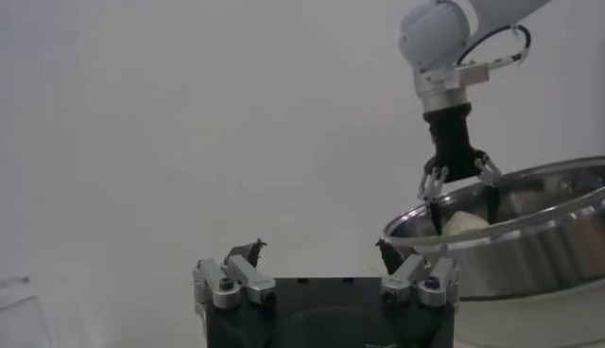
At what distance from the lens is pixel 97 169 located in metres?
0.627

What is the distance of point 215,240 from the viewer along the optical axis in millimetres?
661

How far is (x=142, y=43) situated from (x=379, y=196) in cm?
60.6

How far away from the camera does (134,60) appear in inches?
24.86

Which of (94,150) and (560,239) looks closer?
(560,239)

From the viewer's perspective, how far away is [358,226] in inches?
27.90

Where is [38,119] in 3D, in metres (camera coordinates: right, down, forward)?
(-0.521, -0.117, 0.609)

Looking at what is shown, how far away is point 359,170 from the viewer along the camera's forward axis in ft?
2.367

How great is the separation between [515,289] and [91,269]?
72.2 centimetres

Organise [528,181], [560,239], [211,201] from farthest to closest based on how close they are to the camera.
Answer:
1. [211,201]
2. [528,181]
3. [560,239]

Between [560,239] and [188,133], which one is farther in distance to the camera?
[188,133]

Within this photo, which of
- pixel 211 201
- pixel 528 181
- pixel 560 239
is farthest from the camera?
pixel 211 201

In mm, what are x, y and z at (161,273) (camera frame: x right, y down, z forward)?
(-294, 197, 646)

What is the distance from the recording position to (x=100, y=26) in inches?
24.52

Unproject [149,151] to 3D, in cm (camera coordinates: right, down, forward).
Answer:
(-31.4, -5.6, 63.9)

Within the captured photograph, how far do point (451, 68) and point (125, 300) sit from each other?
72.8cm

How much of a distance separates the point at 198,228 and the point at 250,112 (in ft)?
0.883

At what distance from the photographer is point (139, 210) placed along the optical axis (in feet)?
2.096

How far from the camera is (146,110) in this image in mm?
637

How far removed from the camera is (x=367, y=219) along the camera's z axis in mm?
713

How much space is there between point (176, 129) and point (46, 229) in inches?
12.70

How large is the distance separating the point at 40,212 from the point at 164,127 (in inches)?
11.54

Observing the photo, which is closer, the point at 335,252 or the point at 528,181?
the point at 528,181
